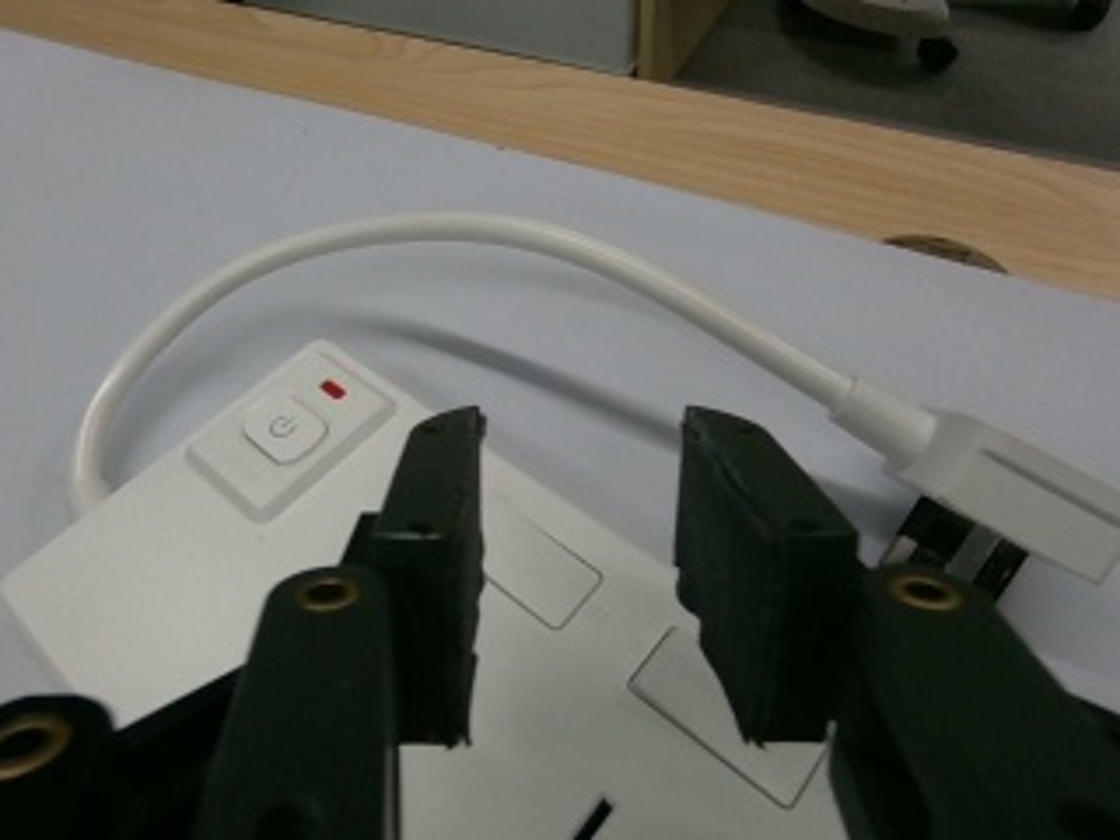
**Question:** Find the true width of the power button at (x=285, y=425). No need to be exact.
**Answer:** 1 cm

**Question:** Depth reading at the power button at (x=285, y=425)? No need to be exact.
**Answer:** 16 cm

